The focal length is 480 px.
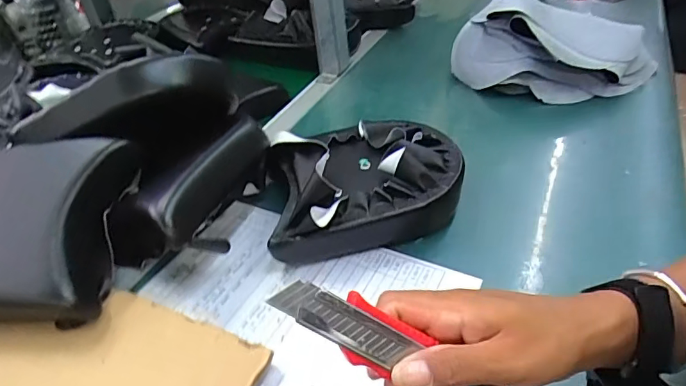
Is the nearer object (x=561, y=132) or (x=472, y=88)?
(x=561, y=132)

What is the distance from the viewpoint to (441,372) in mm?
239

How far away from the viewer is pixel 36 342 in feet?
1.392

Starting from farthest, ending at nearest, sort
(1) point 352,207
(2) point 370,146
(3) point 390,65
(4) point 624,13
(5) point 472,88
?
(4) point 624,13
(3) point 390,65
(5) point 472,88
(2) point 370,146
(1) point 352,207

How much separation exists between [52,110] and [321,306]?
1.400ft

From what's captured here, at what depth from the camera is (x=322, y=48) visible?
822 millimetres

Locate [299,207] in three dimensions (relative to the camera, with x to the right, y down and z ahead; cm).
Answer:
(-4.1, 1.4, 45.8)

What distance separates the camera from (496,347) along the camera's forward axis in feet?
0.790

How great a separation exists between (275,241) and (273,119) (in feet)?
1.080

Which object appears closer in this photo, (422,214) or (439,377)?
(439,377)

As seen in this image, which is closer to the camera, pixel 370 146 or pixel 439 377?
pixel 439 377

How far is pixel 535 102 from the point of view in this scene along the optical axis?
706 mm

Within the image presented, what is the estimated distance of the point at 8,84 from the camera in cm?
80.8

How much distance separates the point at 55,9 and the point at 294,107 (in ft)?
1.949

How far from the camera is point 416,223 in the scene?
48.6 centimetres

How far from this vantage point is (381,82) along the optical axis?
0.795m

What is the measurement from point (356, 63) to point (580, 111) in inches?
15.24

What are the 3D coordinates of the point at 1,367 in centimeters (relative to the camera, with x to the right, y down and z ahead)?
(-28.3, 14.5, 41.0)

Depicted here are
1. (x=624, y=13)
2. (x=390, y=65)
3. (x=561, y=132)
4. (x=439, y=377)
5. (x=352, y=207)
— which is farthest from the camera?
(x=624, y=13)

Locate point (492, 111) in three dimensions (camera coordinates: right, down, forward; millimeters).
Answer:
(225, -124, 716)

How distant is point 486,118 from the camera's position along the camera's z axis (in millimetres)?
715

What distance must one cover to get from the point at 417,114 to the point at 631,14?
2.193 feet
